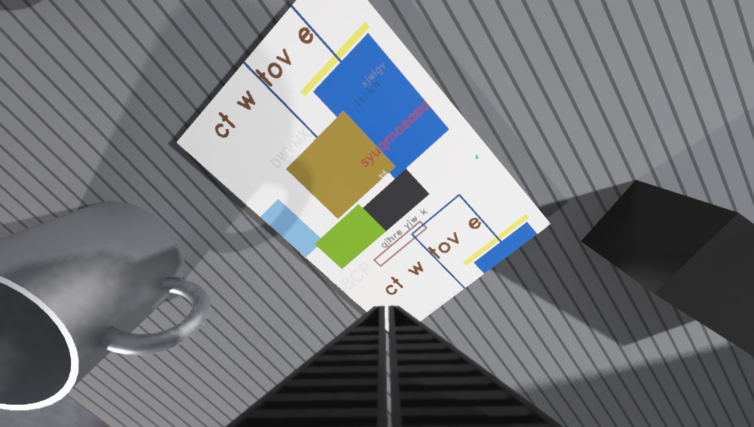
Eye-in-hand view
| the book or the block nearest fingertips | The book. |
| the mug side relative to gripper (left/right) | Left. |
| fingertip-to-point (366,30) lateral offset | 1.0 cm to the left. |
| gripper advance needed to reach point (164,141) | 12.0 cm. |
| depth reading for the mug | 15.5 cm. |
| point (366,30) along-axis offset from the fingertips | 11.0 cm. |
